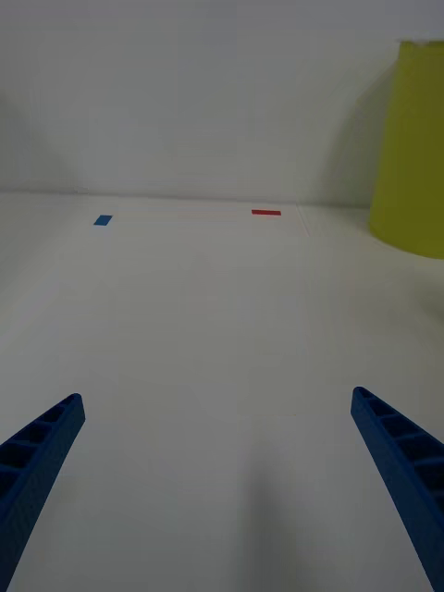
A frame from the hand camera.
which of the spot at pixel [292, 451] and the spot at pixel [91, 40] does the camera see from farther away
the spot at pixel [91, 40]
What's the distance to the spot at pixel [352, 300] from the camera position, in cm?
approx. 37.4 centimeters
Can you tell if the spot at pixel [198, 85] is closer to the camera than the spot at pixel [334, 434]? Reply YES or NO.
NO
How far away does the spot at pixel [194, 460] sit from the point where this was shot, in cm?
approx. 22.2 centimeters
What distance is the spot at pixel [34, 413] from the camera at, in cm?
approx. 24.4 centimeters
